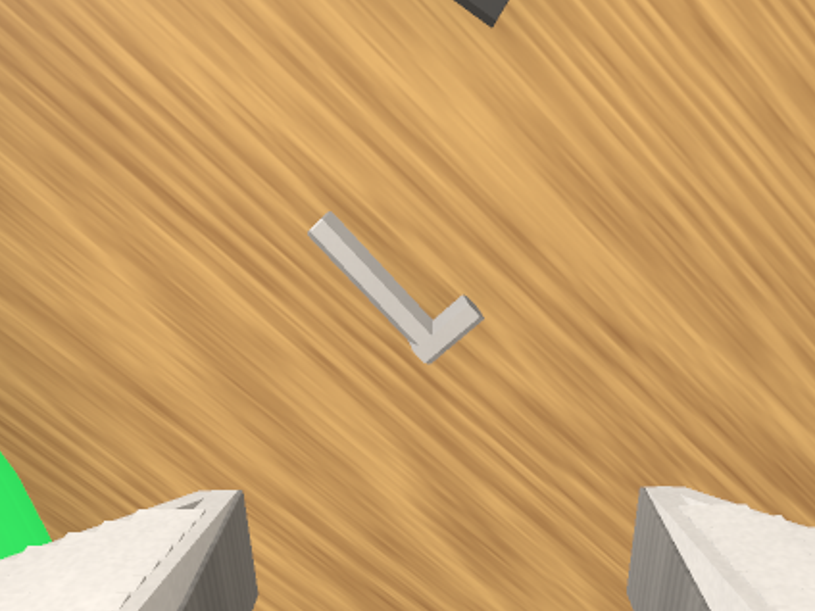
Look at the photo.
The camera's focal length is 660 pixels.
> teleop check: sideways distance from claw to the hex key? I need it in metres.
left: 0.010 m
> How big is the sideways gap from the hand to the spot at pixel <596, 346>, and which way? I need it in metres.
right: 0.035 m
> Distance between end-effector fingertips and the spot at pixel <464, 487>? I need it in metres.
approximately 0.073 m
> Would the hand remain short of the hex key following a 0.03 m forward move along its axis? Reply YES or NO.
YES
